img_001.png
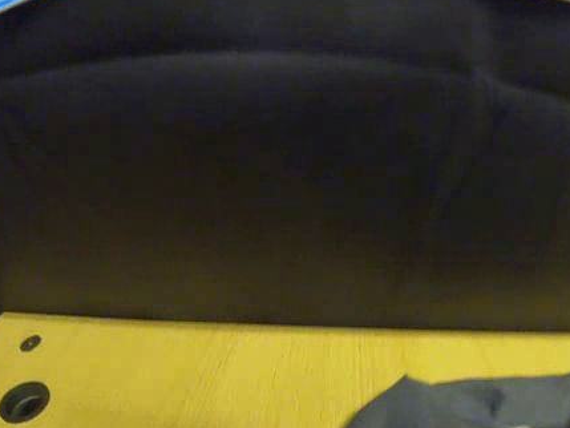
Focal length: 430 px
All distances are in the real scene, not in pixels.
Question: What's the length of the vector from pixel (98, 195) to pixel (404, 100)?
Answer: about 19.8 centimeters

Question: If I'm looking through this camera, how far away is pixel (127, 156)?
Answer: about 25.0 centimeters

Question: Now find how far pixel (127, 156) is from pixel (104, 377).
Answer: about 20.3 centimeters

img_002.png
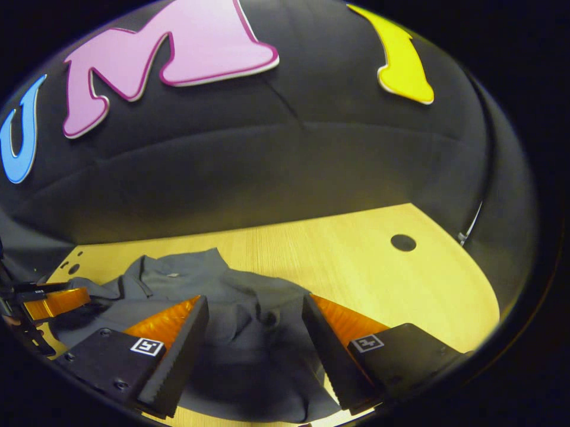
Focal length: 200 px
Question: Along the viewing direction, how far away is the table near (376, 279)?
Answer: about 26.2 centimeters

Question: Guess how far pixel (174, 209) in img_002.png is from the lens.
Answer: about 31.0 centimeters

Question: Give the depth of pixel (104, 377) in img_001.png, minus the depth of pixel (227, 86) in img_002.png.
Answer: 12.8 centimeters

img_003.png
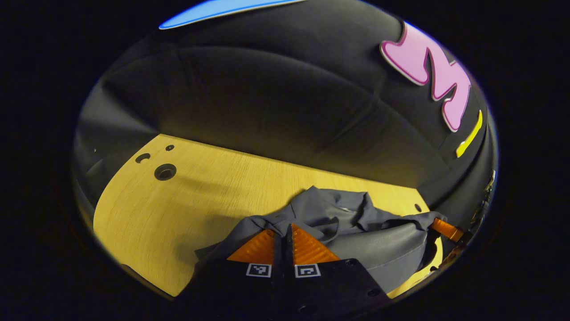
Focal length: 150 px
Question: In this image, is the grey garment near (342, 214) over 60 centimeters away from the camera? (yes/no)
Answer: no

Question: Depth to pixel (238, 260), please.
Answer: about 7.0 centimeters

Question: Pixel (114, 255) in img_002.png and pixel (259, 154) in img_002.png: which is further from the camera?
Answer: pixel (114, 255) in img_002.png

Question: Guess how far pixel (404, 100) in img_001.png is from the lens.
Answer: about 21.7 centimeters

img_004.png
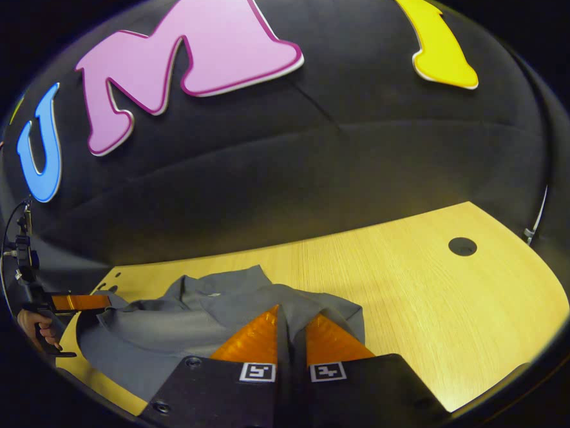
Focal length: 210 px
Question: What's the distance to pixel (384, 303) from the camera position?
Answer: about 22.7 centimeters

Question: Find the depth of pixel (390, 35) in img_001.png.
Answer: about 19.7 centimeters

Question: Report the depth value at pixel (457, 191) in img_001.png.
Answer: about 24.4 centimeters

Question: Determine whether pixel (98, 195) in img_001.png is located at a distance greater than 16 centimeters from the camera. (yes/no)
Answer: yes

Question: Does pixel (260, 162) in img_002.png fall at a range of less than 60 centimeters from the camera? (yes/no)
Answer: yes

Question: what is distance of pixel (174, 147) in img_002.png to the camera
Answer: about 22.6 centimeters

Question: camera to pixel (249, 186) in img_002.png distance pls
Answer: about 30.9 centimeters

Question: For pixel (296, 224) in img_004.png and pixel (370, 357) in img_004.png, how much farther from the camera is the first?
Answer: about 29.5 centimeters

